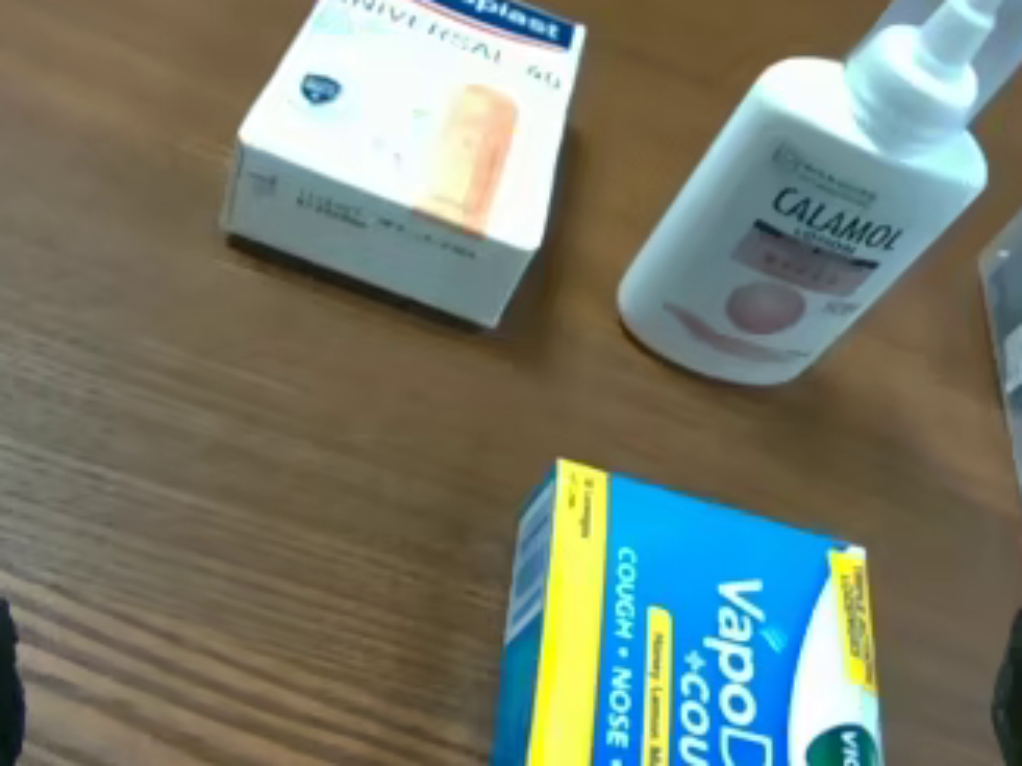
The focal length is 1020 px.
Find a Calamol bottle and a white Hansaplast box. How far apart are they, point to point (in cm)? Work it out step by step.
Calamol bottle: pixel (836, 182), depth ≈ 23.9 cm
White Hansaplast box: pixel (398, 145), depth ≈ 26.3 cm
Offset in the image plane ≈ 10.7 cm
Depth offset = 26.3 − 23.9 = 2.4 cm
Distance = √(offset in the image plane² + depth offset²) = √(10.7² + 2.4²) = 11.0 cm
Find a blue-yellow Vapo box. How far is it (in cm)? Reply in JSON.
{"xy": [689, 692], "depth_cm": 20.4}
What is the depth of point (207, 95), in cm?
30.9
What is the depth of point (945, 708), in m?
0.258
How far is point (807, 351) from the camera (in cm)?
29.1
